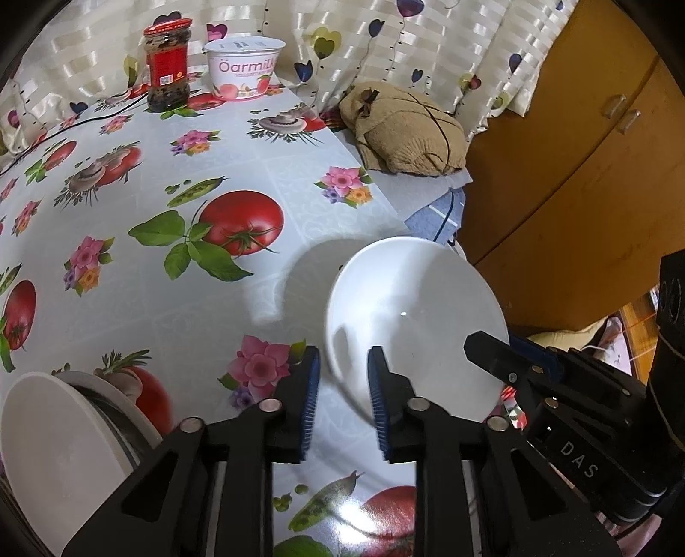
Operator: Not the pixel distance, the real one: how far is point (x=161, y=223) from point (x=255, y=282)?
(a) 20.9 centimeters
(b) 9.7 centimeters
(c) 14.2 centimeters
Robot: b
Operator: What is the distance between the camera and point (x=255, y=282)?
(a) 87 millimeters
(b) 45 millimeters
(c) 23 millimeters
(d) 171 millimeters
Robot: d
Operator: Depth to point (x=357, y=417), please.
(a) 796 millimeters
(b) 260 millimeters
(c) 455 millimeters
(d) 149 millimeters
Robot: d
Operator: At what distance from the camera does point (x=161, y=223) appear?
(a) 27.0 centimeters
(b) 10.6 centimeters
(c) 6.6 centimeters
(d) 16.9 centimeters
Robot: d
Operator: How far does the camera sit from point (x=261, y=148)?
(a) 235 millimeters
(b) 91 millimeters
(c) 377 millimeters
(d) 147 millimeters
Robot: a
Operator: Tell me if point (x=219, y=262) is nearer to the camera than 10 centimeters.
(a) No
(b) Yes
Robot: a
